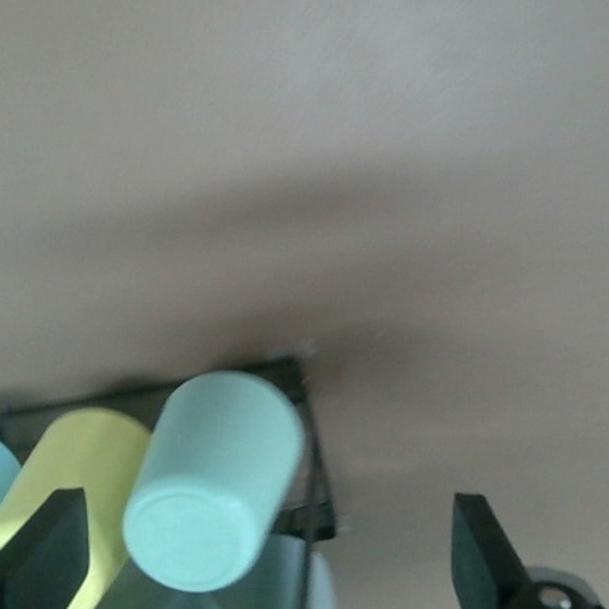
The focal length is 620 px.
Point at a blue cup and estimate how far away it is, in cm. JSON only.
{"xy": [228, 438], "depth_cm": 27.1}
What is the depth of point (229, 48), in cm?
35.1
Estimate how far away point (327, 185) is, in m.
0.370
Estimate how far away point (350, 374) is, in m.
0.401
